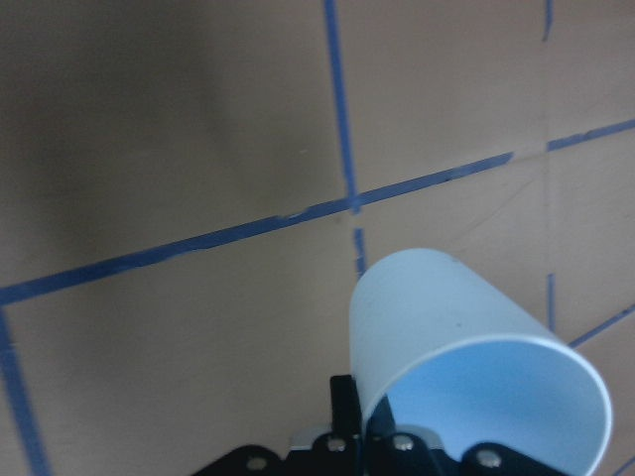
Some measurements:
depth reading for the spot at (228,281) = 320 mm
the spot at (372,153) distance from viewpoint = 364 mm
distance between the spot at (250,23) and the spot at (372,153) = 130 mm
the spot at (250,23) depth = 301 mm
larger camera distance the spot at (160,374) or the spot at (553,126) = The spot at (553,126)
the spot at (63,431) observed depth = 281 mm
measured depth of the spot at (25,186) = 253 mm
